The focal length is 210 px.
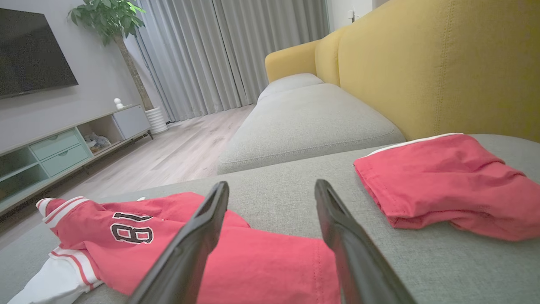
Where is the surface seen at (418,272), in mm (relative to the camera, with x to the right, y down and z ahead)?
(124, 101, 167)

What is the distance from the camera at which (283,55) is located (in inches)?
104.97

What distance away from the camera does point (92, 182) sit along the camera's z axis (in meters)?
1.861

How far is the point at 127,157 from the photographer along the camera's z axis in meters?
2.390

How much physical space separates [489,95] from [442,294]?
0.507 meters

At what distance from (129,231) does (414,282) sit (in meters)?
0.324

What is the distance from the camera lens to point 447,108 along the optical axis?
486 mm

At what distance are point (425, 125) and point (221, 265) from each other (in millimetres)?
581

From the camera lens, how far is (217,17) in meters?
3.333

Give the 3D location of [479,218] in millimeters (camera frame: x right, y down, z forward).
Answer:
(186, 58, 178)

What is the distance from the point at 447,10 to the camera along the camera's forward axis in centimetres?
43.5

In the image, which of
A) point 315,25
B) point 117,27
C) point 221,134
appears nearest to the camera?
point 221,134

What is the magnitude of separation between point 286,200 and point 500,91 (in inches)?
20.68

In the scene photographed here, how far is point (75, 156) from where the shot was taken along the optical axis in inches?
74.43

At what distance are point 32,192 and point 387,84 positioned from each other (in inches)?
93.38

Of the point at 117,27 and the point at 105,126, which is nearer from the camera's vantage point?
the point at 105,126

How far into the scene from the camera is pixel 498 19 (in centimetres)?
40.1

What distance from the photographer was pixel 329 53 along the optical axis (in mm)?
1621

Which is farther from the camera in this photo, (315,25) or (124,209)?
(315,25)

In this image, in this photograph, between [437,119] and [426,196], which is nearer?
[426,196]

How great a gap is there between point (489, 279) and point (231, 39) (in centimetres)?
383.3

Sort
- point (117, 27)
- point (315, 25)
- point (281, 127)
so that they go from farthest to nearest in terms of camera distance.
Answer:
point (315, 25)
point (117, 27)
point (281, 127)

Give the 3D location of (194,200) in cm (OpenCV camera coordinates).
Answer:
(-11.3, 7.2, 31.2)
